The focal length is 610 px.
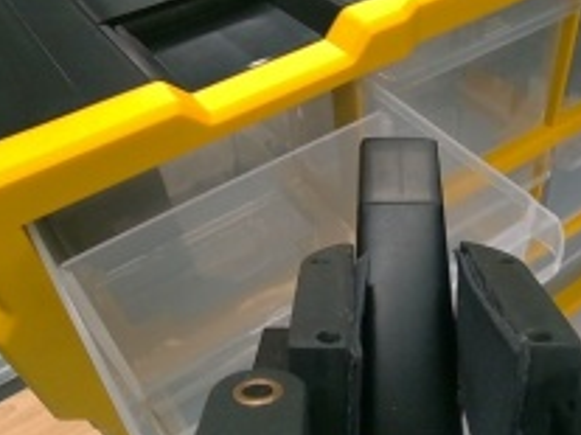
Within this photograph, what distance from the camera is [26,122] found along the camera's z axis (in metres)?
0.179

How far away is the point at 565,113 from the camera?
12.27 inches

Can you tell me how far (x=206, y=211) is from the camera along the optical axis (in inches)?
7.41

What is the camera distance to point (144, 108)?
17.8 cm

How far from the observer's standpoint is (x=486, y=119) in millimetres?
279

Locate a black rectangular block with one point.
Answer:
[399, 293]

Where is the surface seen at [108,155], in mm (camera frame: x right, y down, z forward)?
(-50, -17, 174)

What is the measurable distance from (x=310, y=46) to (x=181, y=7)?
0.056 m

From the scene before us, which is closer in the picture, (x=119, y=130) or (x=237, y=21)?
(x=119, y=130)

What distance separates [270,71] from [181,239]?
0.061 meters

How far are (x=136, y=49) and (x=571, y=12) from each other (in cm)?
17.5

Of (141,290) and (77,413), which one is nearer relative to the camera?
(141,290)

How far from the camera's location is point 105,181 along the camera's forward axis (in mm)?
178

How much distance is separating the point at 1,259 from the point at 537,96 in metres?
0.241

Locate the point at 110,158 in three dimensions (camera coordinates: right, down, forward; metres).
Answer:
(-0.049, -0.016, 0.175)

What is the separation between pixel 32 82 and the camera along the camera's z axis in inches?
7.67

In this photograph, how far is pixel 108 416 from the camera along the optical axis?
0.232 meters

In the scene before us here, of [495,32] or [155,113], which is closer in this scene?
[155,113]
